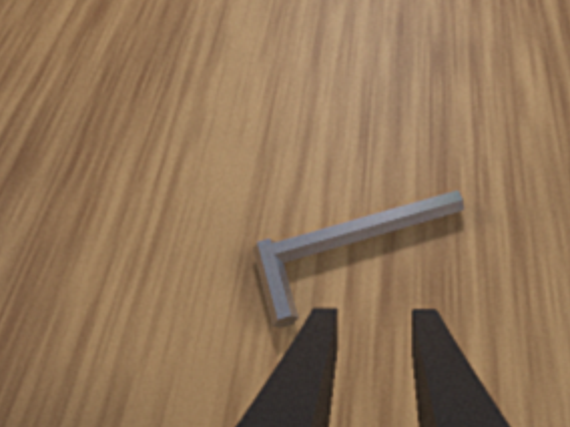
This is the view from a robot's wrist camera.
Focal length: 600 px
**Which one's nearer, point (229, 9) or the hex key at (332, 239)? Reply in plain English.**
The hex key at (332, 239), by the look of it.

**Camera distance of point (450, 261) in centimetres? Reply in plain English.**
Looks like 21.6 cm.

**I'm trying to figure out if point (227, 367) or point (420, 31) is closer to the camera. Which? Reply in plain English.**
Should be point (227, 367).

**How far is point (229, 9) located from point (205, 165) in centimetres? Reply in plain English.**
~10.0 cm

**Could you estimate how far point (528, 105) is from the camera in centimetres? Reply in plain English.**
25.1 cm.

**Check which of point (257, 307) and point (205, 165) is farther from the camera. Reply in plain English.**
Point (205, 165) sits farther back.

